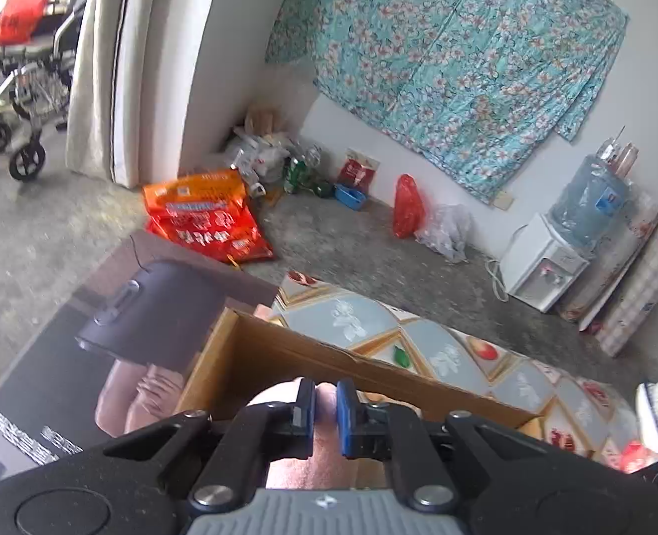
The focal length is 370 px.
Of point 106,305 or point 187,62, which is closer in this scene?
point 106,305

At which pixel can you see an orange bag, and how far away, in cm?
(207, 214), 125.7 cm

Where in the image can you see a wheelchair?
(22, 89)

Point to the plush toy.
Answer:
(301, 463)

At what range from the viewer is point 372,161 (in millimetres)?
1701

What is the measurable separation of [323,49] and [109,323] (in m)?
1.455

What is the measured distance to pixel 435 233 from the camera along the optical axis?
164.2 centimetres

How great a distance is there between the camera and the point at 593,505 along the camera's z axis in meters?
0.045

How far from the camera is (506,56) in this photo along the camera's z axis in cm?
126.5

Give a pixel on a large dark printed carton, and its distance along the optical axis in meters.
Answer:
(52, 384), 0.318 meters

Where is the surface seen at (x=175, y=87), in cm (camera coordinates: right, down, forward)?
(-51.6, -62.7, 109.4)

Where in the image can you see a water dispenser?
(556,259)

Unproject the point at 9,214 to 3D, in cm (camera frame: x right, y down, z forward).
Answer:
(-116.7, -23.1, 99.2)

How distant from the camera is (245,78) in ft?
4.725

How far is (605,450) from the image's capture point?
1.485ft

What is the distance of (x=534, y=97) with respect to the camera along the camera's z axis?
4.354 feet

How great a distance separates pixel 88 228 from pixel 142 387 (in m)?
0.980

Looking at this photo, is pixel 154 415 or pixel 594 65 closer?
pixel 154 415

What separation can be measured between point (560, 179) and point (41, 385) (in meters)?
1.924

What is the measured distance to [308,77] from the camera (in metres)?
1.522

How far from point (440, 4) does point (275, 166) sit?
1.007m

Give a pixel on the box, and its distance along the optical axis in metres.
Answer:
(361, 359), 0.282 metres

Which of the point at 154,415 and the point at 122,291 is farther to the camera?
the point at 122,291
